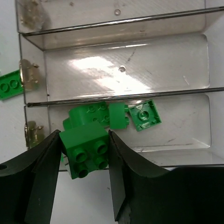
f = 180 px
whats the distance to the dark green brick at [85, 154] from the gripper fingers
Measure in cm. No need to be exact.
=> Roughly 3 cm
